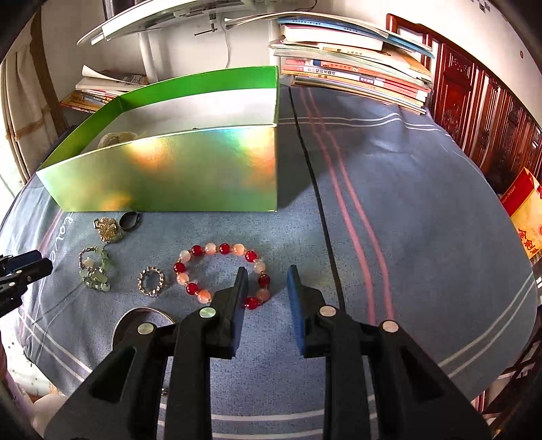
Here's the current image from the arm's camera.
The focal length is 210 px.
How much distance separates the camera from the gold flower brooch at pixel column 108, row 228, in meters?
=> Roughly 0.146 meters from the viewpoint.
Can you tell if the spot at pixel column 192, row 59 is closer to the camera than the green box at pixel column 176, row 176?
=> No
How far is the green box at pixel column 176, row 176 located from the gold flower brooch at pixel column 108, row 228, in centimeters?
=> Approximately 8.8 centimeters.
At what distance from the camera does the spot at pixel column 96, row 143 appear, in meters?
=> About 0.220 meters.
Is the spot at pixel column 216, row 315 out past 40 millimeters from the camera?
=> Yes
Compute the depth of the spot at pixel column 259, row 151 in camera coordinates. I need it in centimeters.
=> 11.7 centimeters, roughly.
